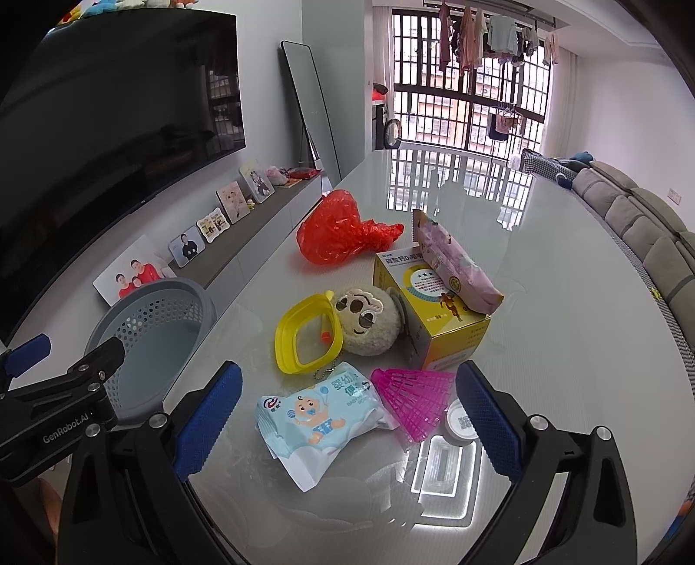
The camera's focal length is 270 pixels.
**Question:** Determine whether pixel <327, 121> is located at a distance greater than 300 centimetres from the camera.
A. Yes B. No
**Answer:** B

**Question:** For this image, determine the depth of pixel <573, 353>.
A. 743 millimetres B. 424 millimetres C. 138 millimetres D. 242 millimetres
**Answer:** D

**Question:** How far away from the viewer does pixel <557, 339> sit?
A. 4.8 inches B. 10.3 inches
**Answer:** B

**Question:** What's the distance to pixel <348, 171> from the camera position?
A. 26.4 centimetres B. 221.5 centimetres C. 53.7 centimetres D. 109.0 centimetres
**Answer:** B

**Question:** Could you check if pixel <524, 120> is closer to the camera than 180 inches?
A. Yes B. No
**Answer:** A

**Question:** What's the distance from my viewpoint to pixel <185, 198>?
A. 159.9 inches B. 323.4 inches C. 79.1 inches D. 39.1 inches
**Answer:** D

